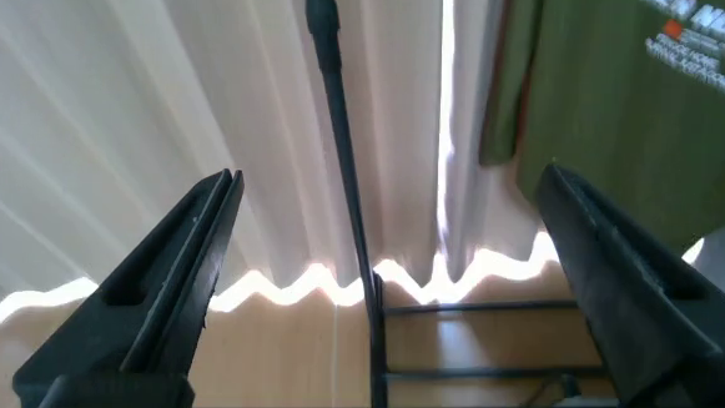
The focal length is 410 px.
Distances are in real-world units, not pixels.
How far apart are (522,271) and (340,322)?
0.488m

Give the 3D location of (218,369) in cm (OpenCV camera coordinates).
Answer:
(-36.0, 41.6, 102.1)

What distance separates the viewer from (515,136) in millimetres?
642

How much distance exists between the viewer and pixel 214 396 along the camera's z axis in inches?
38.74

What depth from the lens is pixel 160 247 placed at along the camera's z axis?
10.6 cm

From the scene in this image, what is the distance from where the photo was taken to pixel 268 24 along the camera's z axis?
0.543 m

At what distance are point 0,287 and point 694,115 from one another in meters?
1.486

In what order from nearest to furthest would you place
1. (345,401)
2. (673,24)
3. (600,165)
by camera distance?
(673,24), (600,165), (345,401)

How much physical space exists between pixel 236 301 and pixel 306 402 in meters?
0.341

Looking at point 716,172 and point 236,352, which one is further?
point 236,352

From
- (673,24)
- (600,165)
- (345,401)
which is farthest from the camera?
(345,401)

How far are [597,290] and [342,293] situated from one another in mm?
989

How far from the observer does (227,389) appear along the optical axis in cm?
99.0

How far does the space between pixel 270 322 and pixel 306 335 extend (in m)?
0.107

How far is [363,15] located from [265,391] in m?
0.859

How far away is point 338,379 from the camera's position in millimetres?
978

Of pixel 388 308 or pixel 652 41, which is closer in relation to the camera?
pixel 652 41

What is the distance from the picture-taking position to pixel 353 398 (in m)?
0.949

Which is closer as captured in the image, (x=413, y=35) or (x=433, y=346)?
(x=413, y=35)

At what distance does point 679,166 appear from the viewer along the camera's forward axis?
506mm

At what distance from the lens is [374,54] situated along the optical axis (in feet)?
1.920

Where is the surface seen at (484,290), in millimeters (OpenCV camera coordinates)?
(316, 221, 1058)

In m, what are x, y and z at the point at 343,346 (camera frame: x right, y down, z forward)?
(-0.047, 0.356, 1.027)
